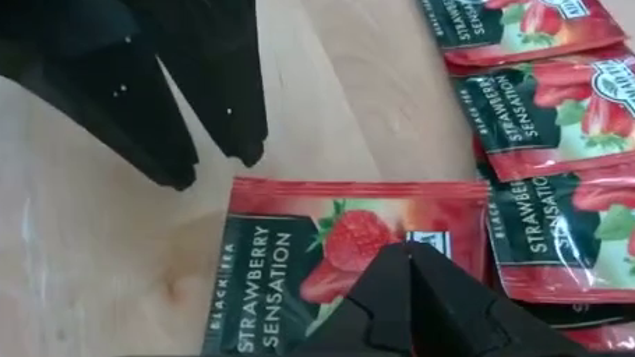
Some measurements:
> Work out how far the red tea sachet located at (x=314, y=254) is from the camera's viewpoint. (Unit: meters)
about 0.128m
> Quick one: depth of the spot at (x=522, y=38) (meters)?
about 0.168m
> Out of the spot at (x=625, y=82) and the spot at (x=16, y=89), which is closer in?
the spot at (x=625, y=82)
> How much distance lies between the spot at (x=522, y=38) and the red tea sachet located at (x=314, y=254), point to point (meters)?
about 0.118m
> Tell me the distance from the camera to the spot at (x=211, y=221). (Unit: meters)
about 0.148m
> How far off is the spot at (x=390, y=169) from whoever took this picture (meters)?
about 0.150m
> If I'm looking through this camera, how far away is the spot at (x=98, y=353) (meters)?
about 0.130m
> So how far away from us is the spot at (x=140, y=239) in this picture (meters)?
about 0.147m
